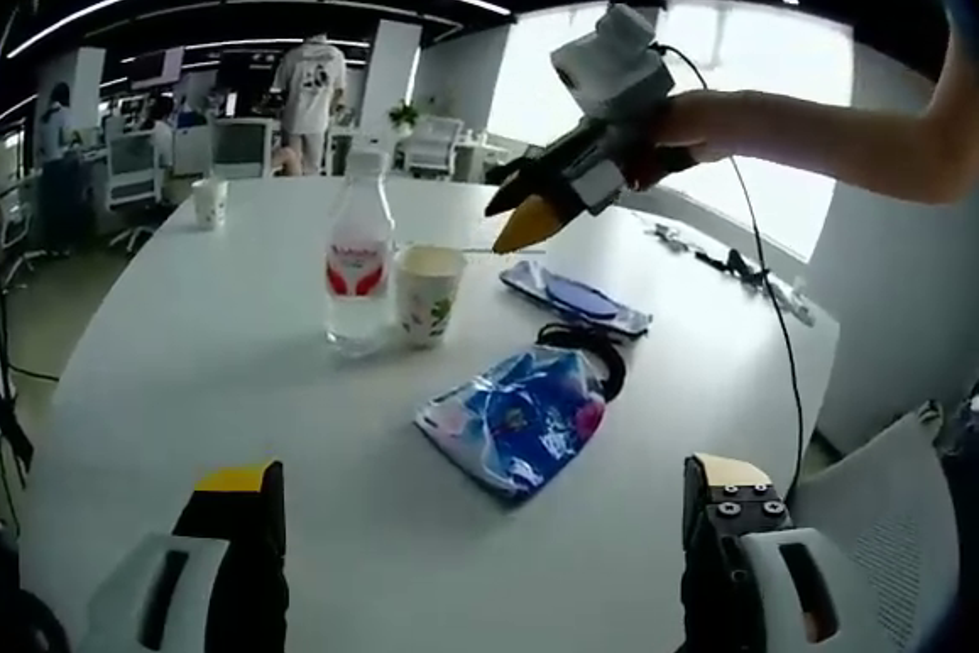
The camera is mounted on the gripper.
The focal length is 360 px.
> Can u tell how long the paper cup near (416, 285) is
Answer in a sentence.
Lengthwise, the paper cup near (416, 285) comes in at around 97 millimeters.
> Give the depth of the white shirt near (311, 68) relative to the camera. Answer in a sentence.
The white shirt near (311, 68) has a depth from the camera of 1867 millimeters.
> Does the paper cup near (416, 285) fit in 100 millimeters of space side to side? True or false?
True
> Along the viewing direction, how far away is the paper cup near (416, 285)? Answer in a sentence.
Measured from the camera, the paper cup near (416, 285) is 301 millimeters away.
